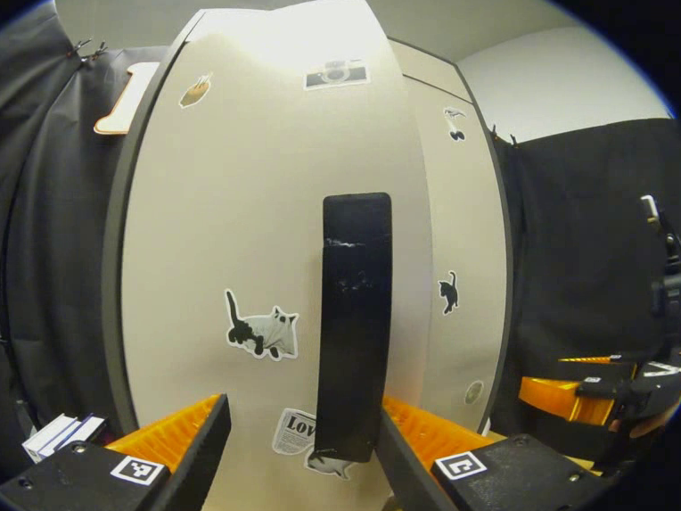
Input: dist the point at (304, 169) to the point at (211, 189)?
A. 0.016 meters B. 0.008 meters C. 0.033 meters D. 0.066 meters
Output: D
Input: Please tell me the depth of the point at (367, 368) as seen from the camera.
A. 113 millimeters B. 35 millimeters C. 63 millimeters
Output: A
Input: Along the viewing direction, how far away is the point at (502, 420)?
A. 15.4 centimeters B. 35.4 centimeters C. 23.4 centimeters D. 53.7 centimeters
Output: D
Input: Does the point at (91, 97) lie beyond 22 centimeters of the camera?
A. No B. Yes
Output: B
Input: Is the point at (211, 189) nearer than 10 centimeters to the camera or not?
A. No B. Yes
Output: A
